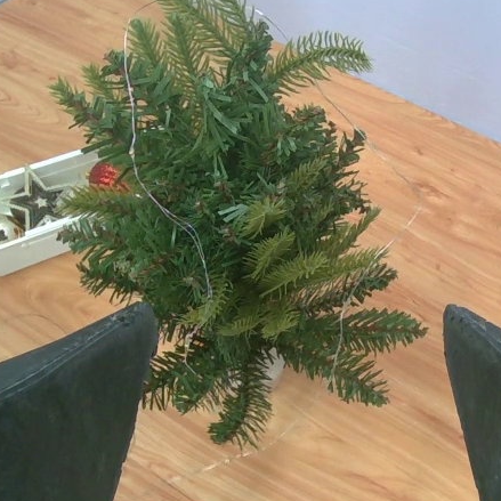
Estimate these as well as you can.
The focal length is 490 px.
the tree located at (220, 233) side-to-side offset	left 4.0 cm
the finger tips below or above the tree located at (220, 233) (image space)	below
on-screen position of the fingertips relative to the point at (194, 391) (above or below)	above
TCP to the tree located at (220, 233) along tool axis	7.3 cm
